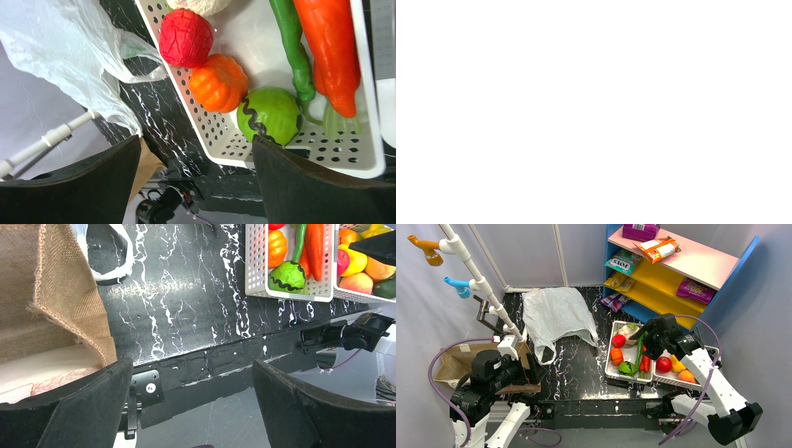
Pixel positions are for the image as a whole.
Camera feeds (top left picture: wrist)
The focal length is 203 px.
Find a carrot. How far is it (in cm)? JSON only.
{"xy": [329, 46], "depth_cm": 17.0}
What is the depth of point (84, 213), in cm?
7.7
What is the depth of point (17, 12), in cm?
40.7
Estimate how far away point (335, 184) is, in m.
0.062
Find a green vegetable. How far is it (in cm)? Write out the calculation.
Position in the image: (270, 114)
Edge pixels: (237, 110), (301, 120)
Apparent span = sqrt((301 - 237)**2 + (120 - 110)**2) = 65 px
True span ~ 7.6 cm
Depth = focal length * true span / apparent span = 203 * 7.6 / 65 = 23.7 cm
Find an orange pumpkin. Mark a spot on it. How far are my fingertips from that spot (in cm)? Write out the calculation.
Where the fingertips would meet: pixel (195, 140), depth ~ 14.9 cm
Orange pumpkin: pixel (218, 82), depth ~ 25.0 cm
Forward = object depth - fingertip depth = 25.0 - 14.9 = 10.1 cm
Right of the fingertips ~ 2.7 cm
Down from the fingertips ~ -5.8 cm
Straight-line distance = sqrt(forward**2 + right**2 + down**2) = sqrt(10.1**2 + 2.7**2 + (-5.8)**2) = 12.0 cm
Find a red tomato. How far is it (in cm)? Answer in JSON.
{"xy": [186, 38], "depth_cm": 21.9}
